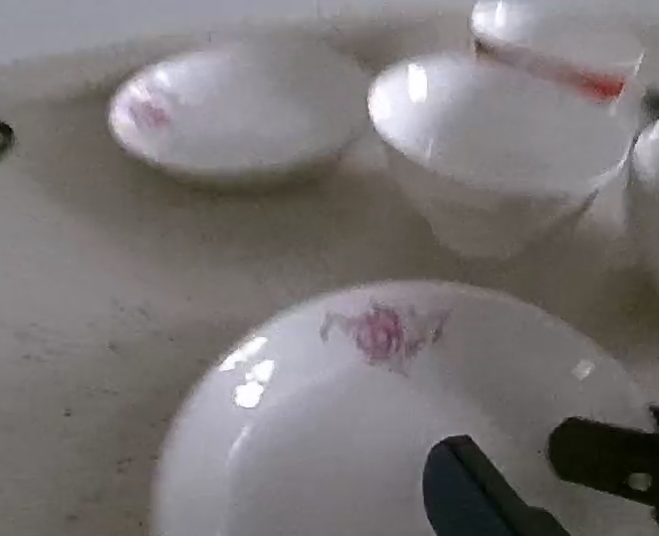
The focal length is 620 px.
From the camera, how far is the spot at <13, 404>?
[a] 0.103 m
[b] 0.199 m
b

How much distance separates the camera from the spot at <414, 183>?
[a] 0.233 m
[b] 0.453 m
a

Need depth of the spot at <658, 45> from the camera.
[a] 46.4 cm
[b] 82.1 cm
a

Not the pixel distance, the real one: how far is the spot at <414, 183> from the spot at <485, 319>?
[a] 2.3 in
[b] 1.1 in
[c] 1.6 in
a

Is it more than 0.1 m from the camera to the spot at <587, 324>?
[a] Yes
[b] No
a

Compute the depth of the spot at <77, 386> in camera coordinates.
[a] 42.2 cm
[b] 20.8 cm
b

